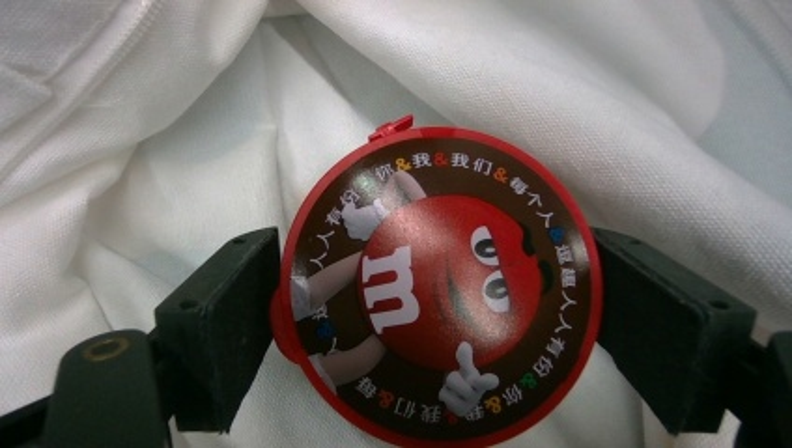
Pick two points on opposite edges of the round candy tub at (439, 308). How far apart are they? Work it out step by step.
Actual span ≈ 6.3 cm
Edge pixels: (326, 174), (556, 403)
Apparent span = √((556 - 326)² + (403 - 174)²) = 325 px
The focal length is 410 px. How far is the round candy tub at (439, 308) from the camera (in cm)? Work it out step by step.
Depth = focal length × actual span / apparent span = 410 × 6.3 / 325 = 7.9 cm
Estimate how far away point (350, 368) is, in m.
0.075
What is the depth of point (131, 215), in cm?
13.4
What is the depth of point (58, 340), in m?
0.114
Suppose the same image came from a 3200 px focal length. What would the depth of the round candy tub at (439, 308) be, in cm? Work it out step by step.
Depth = focal length × actual span / apparent span = 3200 × 6.3 / 325 = 62.0 cm
